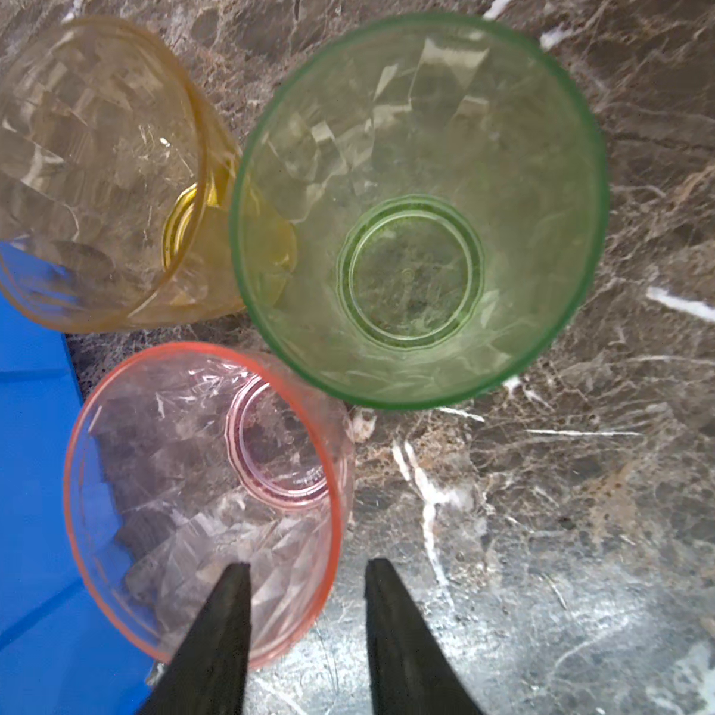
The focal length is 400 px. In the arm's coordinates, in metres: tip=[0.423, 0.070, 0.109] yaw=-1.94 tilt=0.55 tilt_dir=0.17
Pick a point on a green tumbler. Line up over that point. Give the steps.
Green tumbler: at (418, 212)
Spot straight below the gripper: (366, 470)
Gap right in the image ≈ 0.023 m
Gap up in the image ≈ 0.109 m
Image right, in the arm's axes = (cos(yaw), sin(yaw)) = (cos(-1.94), sin(-1.94)) = (-0.361, -0.933)
Image up, in the arm's axes = (-sin(yaw), cos(yaw)) = (0.933, -0.361)
Move = gap right × image right + gap up × image up = 0.023 × (-0.361, -0.933) + 0.109 × (0.933, -0.361) = (0.093, -0.061) m
Goal = tip + move = (0.423, 0.070) + (0.093, -0.061) = (0.516, 0.009) m
Distance to move = √(0.093² + (-0.061)²) = 0.111 m
Lined up already (within 0.02 m)? 0.111 ≥ 0.02, so no
